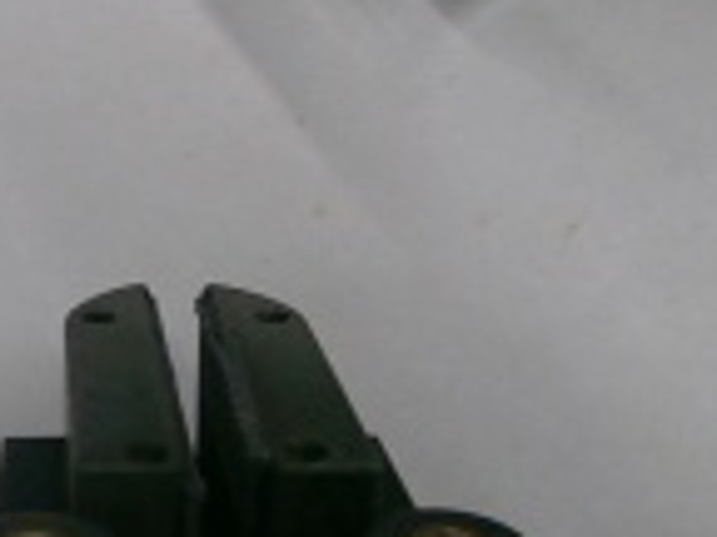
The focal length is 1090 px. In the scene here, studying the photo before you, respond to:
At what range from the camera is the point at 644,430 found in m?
0.125

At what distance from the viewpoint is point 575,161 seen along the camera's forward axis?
143 millimetres

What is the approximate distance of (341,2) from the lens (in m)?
0.149

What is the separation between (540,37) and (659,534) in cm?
6.7

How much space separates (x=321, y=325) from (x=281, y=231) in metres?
0.013

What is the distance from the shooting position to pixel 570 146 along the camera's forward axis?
0.472 feet

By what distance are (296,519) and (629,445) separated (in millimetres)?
61

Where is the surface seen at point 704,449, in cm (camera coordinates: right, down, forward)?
(3.5, 1.9, 12.6)

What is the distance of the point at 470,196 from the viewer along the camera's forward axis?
13.7cm

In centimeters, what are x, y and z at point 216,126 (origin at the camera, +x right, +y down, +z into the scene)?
(-1.8, -1.8, 13.4)

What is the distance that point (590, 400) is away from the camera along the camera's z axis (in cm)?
12.6

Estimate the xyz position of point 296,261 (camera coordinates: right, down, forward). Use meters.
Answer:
(-0.008, -0.001, 0.127)

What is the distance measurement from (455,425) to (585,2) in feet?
0.219

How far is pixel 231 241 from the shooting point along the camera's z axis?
0.126 m

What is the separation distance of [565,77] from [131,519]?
9.7cm

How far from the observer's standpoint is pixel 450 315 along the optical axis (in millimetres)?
127

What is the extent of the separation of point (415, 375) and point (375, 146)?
3.1 centimetres

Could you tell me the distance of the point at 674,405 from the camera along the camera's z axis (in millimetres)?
127
